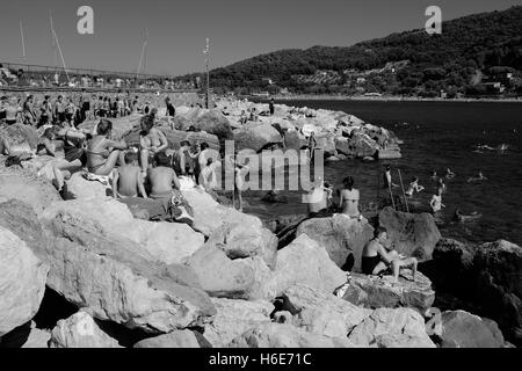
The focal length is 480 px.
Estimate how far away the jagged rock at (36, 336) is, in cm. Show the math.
Edges: (22, 346), (48, 346)
True size ≈ 28.6 cm
Size in pixels = 48 - 22 = 26 px
Distance = focal length × true size / size in pixels = 480 × 28.6 / 26 = 528.0 cm
